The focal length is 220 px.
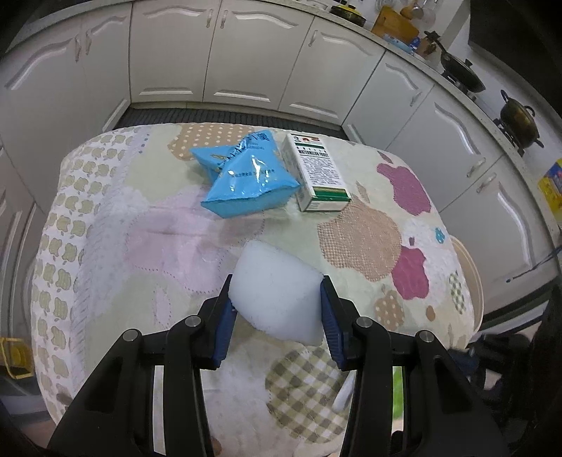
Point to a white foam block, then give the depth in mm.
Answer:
[278,285], 101 mm

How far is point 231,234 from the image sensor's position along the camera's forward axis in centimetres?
19.0

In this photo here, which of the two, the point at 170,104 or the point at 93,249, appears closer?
the point at 93,249

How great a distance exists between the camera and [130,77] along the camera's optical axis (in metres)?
0.755

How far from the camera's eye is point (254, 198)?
6.55 inches

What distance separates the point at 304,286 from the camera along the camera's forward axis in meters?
0.106

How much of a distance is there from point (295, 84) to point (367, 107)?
448mm

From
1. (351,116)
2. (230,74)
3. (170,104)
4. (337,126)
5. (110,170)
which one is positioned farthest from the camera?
(337,126)

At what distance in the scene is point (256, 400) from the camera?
0.124 m

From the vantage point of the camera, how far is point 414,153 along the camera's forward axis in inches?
31.25

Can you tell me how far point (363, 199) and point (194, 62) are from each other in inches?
44.63

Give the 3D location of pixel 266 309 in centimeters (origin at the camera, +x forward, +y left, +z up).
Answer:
(9.5, 0.6, -3.7)

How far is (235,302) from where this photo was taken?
9.6 cm

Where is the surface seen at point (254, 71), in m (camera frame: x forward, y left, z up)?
(0.934, 0.129, 0.855)

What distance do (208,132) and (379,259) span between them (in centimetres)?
25.9

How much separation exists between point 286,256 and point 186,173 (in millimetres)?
157

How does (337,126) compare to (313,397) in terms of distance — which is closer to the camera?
(313,397)

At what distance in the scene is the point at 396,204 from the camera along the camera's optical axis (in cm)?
29.2

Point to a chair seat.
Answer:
[471, 274]

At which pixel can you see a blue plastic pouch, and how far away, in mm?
(246,179), 165 mm
